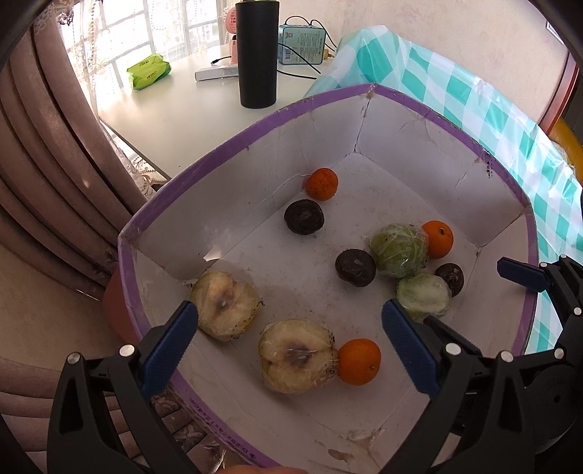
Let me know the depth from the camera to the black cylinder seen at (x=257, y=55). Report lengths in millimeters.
258 mm
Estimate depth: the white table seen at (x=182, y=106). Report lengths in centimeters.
36.4 cm
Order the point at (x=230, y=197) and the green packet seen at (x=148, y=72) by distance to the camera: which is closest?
The point at (x=230, y=197)
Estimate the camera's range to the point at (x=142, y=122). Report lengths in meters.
0.340 m
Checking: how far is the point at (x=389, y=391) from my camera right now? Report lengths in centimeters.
17.0 cm
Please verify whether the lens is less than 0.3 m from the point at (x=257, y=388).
Yes
